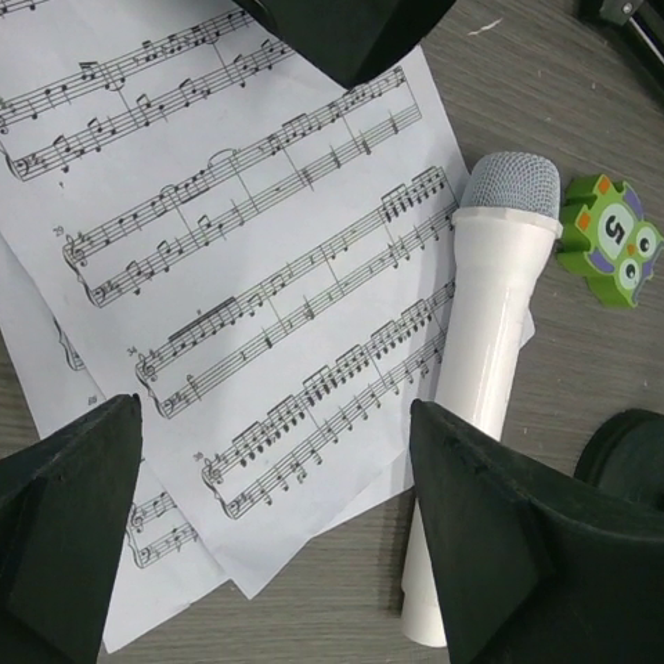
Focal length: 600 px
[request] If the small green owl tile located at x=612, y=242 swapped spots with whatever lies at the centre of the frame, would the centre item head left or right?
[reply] right
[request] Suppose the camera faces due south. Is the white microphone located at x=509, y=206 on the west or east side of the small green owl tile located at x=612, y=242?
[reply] east
